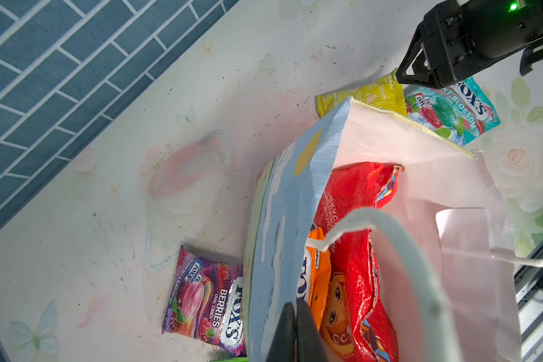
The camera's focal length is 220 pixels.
For a straight-on approach to the teal pack at (454, 110), what lateral and vertical repositioning does the gripper need first? Measure in cm. Positive means right and down.
Answer:
[27.0, -3.1]
camera view, up or down, to get the fingers pointed at the red pack at (357, 331)
Answer:
down
What is the depth gap between the gripper fingertips and the red pack at (357, 331), along the approach direction only? Measure in cm.
Answer:
5.1
Left or right: which way must the jaws travel to line up with the red pack at (357, 331)?
Answer:
right
How far is the teal pack at (454, 110) in front of your fingers, counting only the gripper's forward direction? Measure in cm.
Answer:
30.8
